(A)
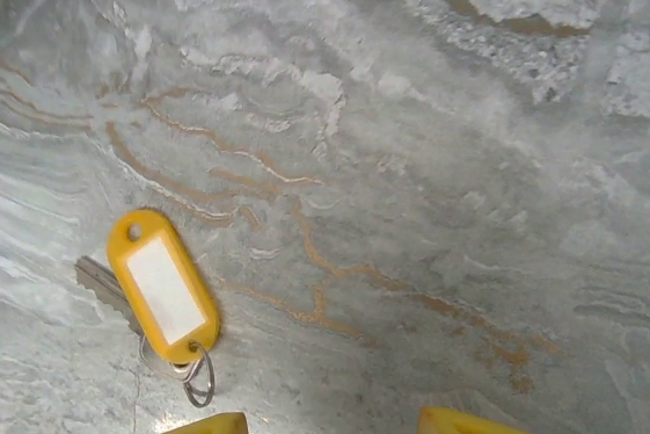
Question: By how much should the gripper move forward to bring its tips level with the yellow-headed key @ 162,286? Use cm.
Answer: 4.6cm.

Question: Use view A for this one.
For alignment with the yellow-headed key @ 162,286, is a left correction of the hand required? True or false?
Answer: True.

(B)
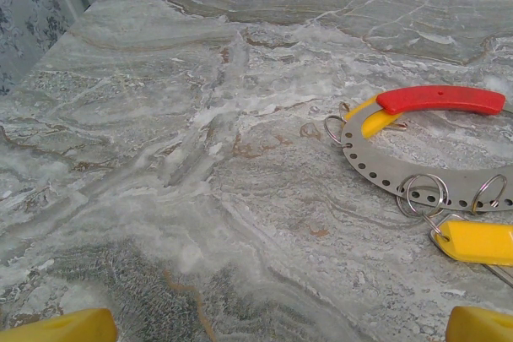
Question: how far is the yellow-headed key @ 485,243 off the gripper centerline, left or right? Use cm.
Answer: 9.9cm to the right.

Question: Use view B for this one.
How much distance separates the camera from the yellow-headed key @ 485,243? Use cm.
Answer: 15.6cm.

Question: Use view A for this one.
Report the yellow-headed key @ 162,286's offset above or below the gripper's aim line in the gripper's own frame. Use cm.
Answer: 0.9cm up.

